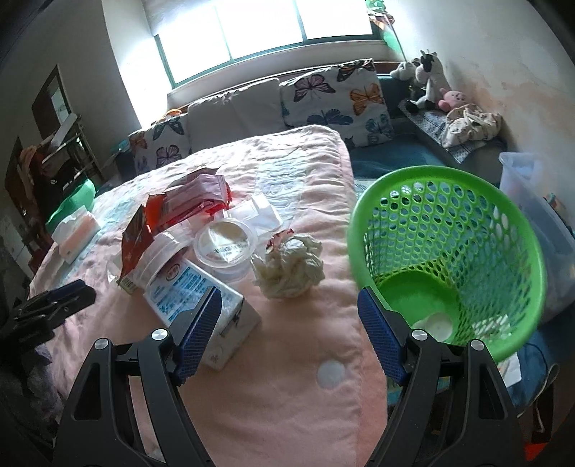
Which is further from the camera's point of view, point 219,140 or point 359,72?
point 219,140

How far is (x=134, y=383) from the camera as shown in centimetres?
14.8

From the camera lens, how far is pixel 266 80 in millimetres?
991

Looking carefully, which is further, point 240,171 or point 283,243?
point 240,171

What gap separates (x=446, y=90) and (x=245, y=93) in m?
1.068

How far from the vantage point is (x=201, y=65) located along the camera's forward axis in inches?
61.88

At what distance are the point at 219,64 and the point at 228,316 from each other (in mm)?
2265

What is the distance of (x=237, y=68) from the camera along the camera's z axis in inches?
59.27

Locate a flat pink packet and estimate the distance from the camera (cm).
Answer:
(201,194), 25.5 cm

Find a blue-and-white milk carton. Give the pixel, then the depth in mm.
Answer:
(184, 289), 182 mm

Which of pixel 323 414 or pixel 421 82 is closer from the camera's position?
pixel 323 414

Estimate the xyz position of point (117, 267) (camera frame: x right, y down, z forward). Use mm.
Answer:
(-239, 50, 237)

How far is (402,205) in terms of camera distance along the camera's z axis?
299 mm

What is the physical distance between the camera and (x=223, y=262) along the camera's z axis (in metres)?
0.207

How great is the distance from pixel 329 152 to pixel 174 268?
32.7 centimetres

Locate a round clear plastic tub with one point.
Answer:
(225,244)

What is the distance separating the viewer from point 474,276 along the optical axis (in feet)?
0.907

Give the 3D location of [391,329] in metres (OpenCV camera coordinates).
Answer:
(0.041, 0.039, 0.077)

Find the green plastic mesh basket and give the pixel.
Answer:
(449,252)

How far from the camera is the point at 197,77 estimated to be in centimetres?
162.9

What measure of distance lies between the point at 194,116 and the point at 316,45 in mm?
1198
